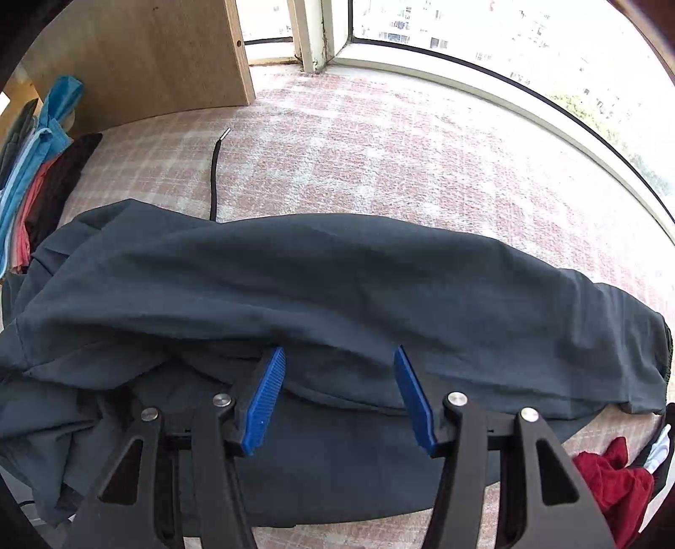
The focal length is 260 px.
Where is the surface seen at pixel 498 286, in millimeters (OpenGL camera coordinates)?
(106, -4, -150)

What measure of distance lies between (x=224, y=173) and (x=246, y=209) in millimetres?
57

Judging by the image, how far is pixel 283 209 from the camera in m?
0.20

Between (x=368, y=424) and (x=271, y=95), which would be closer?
(x=368, y=424)

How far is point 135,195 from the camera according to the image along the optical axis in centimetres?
22.8

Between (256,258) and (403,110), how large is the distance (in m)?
0.22

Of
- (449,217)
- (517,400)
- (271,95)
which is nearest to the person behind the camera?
(517,400)

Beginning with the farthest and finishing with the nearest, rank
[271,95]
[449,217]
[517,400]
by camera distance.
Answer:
1. [271,95]
2. [449,217]
3. [517,400]

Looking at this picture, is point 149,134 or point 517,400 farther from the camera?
point 149,134

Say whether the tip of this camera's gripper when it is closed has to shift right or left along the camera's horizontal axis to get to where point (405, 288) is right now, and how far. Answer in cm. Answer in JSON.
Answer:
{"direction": "right", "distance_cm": 3.8}

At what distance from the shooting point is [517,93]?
21.0 cm

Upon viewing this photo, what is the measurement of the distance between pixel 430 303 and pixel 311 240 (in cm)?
8.0

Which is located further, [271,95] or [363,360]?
[271,95]

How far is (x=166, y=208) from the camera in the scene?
215 millimetres

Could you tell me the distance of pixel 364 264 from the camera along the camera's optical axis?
14.6 centimetres

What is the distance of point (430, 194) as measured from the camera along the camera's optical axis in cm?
19.6

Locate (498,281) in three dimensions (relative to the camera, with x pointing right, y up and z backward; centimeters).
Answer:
(10.5, 0.0, -15.0)

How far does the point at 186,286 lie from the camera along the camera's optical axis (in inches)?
5.60

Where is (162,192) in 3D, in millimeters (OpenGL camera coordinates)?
(-192, 96, -222)

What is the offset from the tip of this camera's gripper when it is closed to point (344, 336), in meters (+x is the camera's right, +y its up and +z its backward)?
(0.002, 0.005, -0.017)

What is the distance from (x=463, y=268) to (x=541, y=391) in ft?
0.37

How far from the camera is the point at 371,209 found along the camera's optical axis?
0.20m

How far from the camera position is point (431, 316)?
150 mm

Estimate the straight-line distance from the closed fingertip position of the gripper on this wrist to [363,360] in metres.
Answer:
0.02

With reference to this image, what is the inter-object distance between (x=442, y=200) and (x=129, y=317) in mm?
241

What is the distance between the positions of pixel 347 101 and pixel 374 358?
258 millimetres

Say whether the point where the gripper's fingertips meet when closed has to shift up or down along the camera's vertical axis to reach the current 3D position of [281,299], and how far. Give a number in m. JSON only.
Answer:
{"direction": "up", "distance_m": 0.026}
